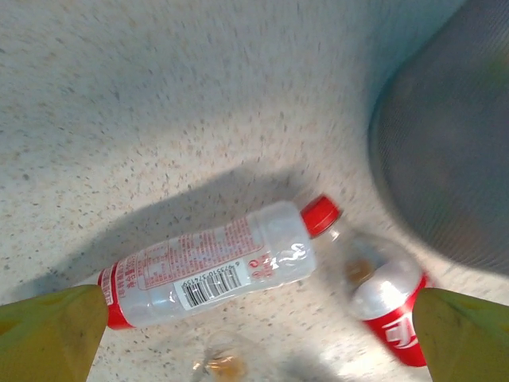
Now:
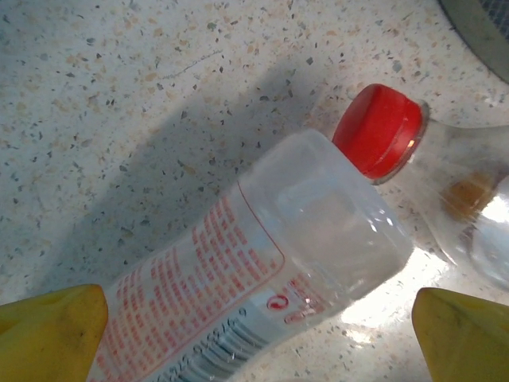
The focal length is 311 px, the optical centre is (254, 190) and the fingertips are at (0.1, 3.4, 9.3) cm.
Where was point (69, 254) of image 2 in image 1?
[139, 219]
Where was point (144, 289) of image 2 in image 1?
[194, 241]
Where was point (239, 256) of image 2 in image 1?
[245, 239]
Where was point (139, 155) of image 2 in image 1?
[200, 183]
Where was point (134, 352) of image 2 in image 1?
[181, 265]
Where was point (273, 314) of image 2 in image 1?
[249, 269]
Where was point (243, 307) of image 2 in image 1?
[238, 261]
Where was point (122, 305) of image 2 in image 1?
[181, 245]
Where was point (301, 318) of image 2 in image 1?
[260, 276]
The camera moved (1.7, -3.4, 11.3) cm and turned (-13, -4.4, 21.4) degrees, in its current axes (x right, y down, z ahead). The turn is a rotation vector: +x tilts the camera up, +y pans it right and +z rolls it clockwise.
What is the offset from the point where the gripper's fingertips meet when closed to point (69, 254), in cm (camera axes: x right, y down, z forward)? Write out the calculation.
Same point in image 1: (139, 219)
Lens distortion: small
With the camera's turn undone = (139, 219) rotated by (13, 4.4, -21.4) degrees = (171, 184)
Disparity in x = 171 − 69 = 102 px
Pixels from centre = 171 − 254 = -83 px
Depth = (focal length × move right − pixels from centre × move ahead) / disparity = (311 × 1.7 − (-83) × 11.3) / 102 = (528.7 − (-937.9)) / 102 = 1466.6 / 102 = 14.4 cm
Right of the camera = (x − centre x) × depth / focal length = (69 − 254) × 14.4 / 311 = -8.6 cm
Down from the camera = (y − centre y) × depth / focal length = (254 − 190) × 14.4 / 311 = 3.0 cm
Offset = (right, down, depth) − fingertips = (-8.6, 3.0, 14.4) − (0.1, 3.4, 9.3) = (-8.7, -0.4, 5.1) cm
Between the fingers? no
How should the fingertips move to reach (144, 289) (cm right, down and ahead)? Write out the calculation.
Same point in image 1: (194, 241)
Lens distortion: small
With the camera's turn undone = (194, 241) rotated by (13, 4.4, -21.4) degrees = (228, 185)
Disparity in y = 185 − 289 = -104 px
Pixels from centre = 185 − 190 = -5 px
Depth = (focal length × move down − pixels from centre × move ahead) / disparity = (311 × (-3.4) − (-5) × 11.3) / (-104) = (-1057.4 − (-56.5)) / (-104) = -1000.9 / (-104) = 9.6 cm
Right of the camera = (x − centre x) × depth / focal length = (144 − 254) × 9.6 / 311 = -3.4 cm
Down from the camera = (y − centre y) × depth / focal length = (289 − 190) × 9.6 / 311 = 3.1 cm
Offset = (right, down, depth) − fingertips = (-3.4, 3.1, 9.6) − (0.1, 3.4, 9.3) = (-3.5, -0.3, 0.3) cm
Between the fingers? maybe
